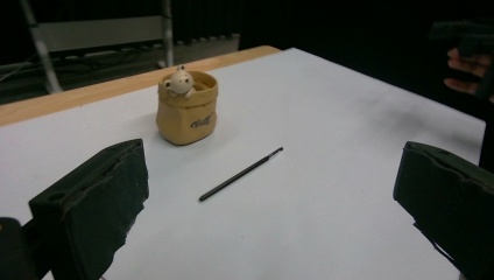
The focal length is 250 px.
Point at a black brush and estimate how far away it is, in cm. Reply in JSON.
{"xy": [241, 174], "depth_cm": 31.5}
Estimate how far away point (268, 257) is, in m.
0.24
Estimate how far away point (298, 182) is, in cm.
32.2
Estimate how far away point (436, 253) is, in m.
0.27
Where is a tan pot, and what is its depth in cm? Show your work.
Pixel: (188, 111)
Edges: (159, 104), (216, 106)
Apparent span = sqrt((216 - 159)^2 + (106 - 104)^2) = 57 px
Real span ≈ 7.5 cm
Depth = focal length * real span / apparent span = 250 * 7.5 / 57 = 32.9 cm
